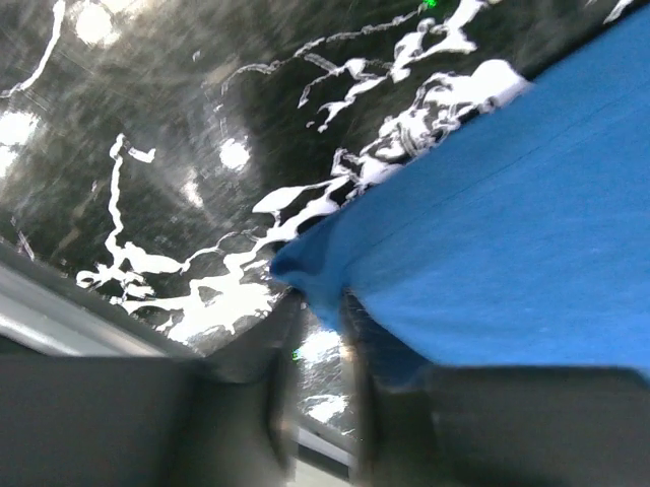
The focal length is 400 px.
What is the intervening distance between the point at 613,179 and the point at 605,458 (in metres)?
0.111

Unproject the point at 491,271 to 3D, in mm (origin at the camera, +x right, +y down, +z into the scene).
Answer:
(58, 9, 139)

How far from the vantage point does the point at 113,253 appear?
5.35 inches

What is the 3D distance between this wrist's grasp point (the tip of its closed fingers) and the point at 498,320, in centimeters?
7.2

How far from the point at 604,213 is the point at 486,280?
0.042 meters

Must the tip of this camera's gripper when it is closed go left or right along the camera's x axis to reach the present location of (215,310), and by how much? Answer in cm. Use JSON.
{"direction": "left", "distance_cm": 4.2}

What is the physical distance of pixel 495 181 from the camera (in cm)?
11.6

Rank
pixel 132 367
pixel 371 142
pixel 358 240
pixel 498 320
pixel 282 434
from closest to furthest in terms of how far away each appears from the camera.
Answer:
pixel 132 367 → pixel 282 434 → pixel 371 142 → pixel 358 240 → pixel 498 320

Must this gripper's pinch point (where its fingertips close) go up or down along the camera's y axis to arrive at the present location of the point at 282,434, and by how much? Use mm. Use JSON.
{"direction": "down", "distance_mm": 24}

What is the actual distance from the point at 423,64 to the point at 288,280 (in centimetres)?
8.3

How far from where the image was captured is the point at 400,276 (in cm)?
14.1

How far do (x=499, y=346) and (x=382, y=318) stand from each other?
0.184 ft

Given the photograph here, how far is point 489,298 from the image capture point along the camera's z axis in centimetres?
14.8

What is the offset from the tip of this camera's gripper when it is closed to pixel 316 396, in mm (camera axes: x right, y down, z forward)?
(-3, 57, 52)

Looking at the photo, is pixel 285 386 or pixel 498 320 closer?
pixel 285 386

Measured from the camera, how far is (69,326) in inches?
6.46

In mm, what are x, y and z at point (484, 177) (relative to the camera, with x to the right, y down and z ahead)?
(46, -21, 115)

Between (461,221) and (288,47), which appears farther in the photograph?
(461,221)

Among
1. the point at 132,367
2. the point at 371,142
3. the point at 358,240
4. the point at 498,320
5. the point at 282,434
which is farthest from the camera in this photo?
the point at 498,320

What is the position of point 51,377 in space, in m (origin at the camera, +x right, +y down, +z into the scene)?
(-0.023, 0.011, 0.033)

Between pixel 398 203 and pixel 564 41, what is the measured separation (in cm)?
5.8

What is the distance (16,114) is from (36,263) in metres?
0.058

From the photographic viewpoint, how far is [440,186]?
118 millimetres

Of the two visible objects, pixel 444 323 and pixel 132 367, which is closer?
pixel 132 367

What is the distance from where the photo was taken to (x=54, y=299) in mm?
152

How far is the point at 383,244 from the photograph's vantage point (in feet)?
0.435

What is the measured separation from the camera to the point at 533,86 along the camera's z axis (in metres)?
0.100
